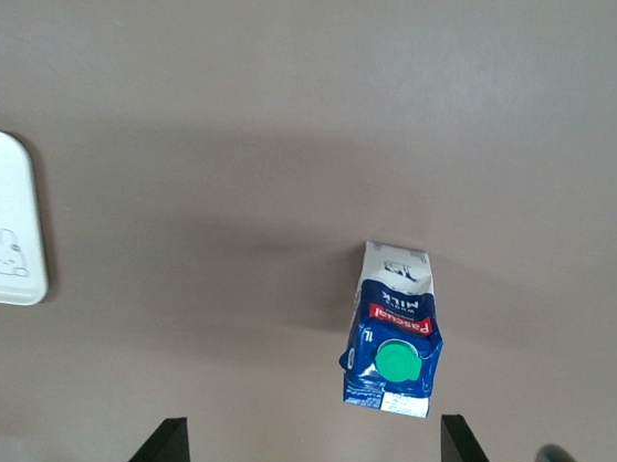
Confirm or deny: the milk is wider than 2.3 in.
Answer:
Yes.
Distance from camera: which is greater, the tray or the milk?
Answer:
The tray.
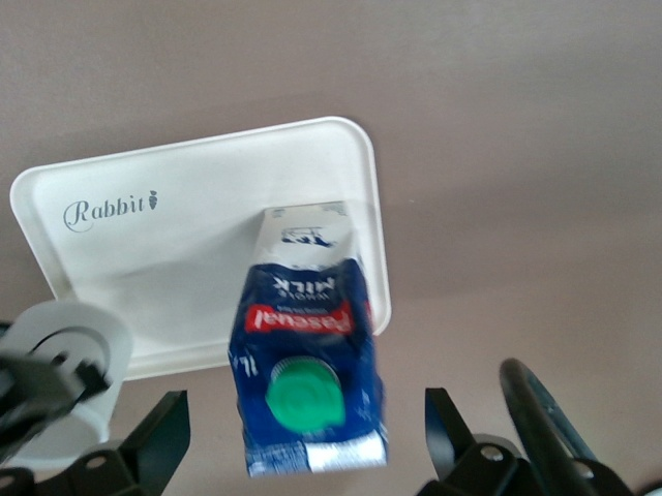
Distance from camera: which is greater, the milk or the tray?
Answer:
The tray.
